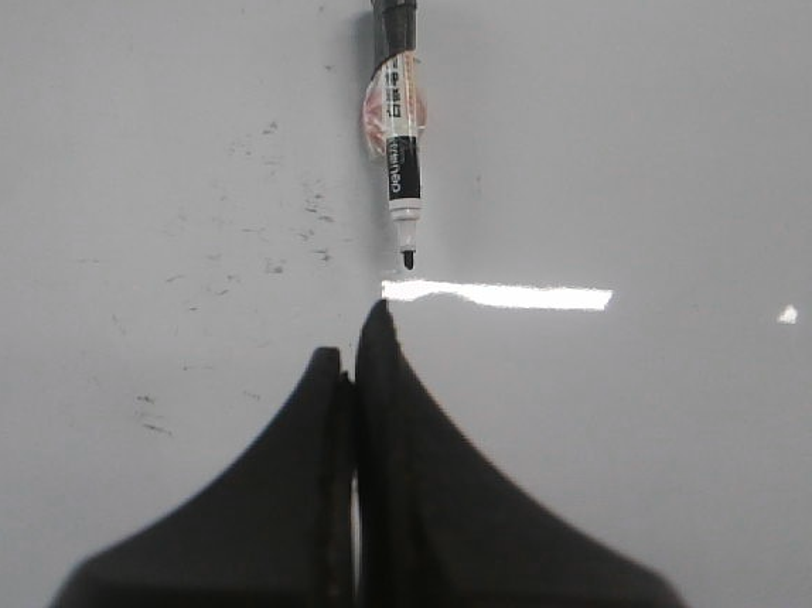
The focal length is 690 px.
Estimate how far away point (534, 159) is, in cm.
33.2
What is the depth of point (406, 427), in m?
0.089
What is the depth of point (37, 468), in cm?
30.7
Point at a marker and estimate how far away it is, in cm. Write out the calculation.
Location: (392, 106)
Edges: (362, 115), (425, 115)
Span in pixels = 425 - 362 = 63 px
True span ≈ 2.9 cm
Depth = focal length · true span / span in pixels = 690 · 2.9 / 63 = 31.8 cm
